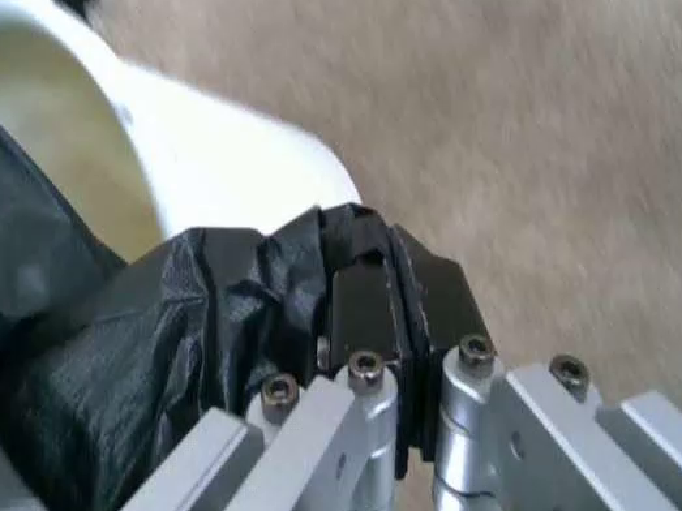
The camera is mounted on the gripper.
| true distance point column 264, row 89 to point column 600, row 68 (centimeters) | 30.4 |
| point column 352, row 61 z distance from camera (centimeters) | 39.5 |
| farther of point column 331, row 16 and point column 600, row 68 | point column 331, row 16 |
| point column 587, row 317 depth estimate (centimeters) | 33.9 |
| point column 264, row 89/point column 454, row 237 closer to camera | point column 454, row 237 |
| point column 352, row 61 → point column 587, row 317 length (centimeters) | 26.1 |
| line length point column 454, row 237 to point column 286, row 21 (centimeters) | 23.2 |
